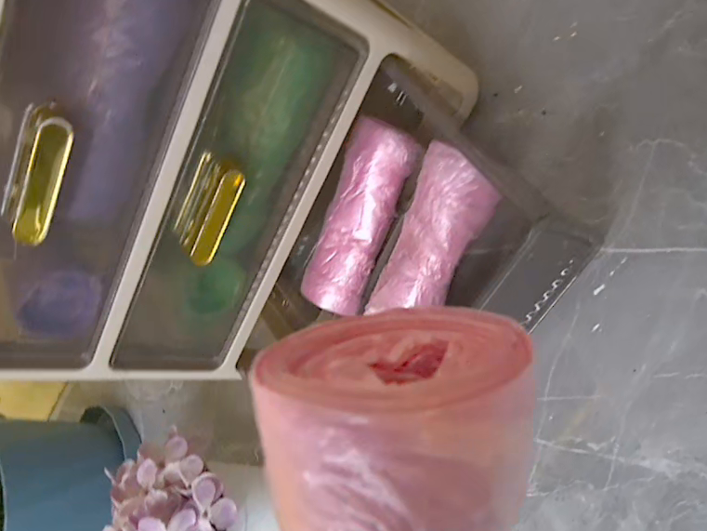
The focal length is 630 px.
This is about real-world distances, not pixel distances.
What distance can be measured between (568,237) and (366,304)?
128 millimetres

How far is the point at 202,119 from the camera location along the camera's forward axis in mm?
283

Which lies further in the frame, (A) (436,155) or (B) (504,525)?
(A) (436,155)

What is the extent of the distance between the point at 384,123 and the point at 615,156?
0.119m

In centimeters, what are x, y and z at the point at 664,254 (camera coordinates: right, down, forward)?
(14.4, -0.3, 28.5)

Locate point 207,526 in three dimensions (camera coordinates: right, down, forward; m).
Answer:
(-0.091, 0.155, 0.381)

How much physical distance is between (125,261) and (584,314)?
221 millimetres

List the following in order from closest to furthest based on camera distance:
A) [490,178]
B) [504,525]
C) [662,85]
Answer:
[504,525], [490,178], [662,85]

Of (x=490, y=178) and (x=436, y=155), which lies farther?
(x=436, y=155)

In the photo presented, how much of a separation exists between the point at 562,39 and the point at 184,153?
19.8cm

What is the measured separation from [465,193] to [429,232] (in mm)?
26

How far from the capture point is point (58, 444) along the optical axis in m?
0.557

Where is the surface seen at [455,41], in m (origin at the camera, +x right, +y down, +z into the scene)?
(0.062, -0.118, 0.390)

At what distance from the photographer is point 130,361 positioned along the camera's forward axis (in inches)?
13.11

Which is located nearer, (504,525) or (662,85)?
(504,525)

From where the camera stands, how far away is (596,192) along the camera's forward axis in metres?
0.314

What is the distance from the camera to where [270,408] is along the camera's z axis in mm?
74

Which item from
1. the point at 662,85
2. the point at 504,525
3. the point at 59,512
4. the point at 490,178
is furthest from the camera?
the point at 59,512

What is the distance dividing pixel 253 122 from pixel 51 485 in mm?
394

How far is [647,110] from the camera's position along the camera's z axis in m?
0.302

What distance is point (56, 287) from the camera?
286 millimetres

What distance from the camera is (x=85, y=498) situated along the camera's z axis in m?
0.556

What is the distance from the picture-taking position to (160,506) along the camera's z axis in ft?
1.277
